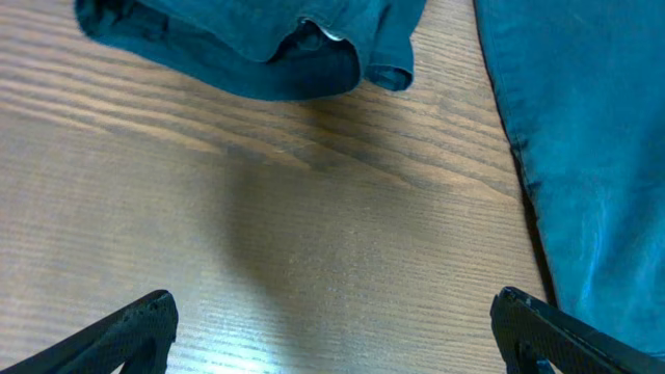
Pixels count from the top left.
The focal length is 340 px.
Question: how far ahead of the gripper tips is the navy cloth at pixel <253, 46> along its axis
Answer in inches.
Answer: 6.7

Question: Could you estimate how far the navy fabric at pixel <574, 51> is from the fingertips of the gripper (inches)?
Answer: 12.3

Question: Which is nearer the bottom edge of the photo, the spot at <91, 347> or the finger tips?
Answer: the spot at <91, 347>

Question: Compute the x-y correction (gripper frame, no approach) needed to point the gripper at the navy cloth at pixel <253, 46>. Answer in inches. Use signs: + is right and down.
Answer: -2.1, -2.3

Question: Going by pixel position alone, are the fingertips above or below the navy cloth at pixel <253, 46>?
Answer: below

